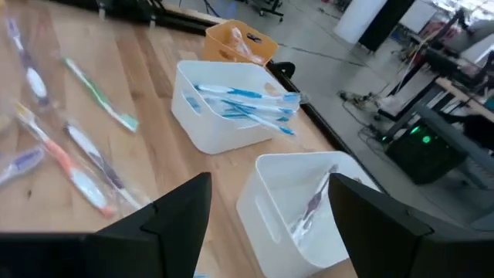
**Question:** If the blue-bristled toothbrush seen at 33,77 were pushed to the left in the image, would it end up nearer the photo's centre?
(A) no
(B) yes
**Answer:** A

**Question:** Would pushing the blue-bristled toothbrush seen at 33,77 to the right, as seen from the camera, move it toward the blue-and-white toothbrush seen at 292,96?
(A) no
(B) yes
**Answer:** B

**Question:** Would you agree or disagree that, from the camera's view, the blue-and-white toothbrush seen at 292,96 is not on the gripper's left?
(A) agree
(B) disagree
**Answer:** A

